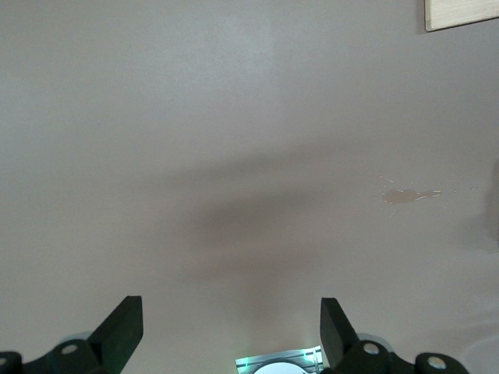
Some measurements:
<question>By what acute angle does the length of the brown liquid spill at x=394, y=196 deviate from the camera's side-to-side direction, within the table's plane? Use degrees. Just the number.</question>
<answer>0</answer>
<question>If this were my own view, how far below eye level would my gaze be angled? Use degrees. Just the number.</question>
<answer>73</answer>
